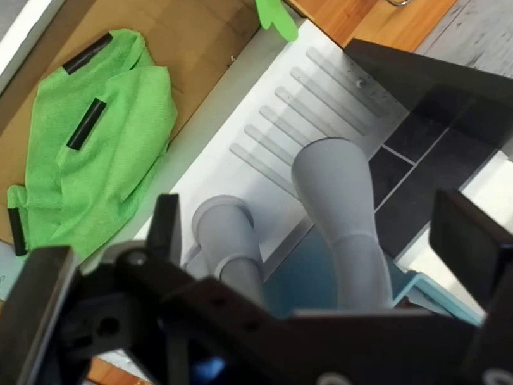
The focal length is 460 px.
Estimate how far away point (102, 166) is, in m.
0.408
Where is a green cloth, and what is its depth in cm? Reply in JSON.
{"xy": [79, 197], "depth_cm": 41.8}
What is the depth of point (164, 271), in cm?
10.6
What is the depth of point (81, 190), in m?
0.417
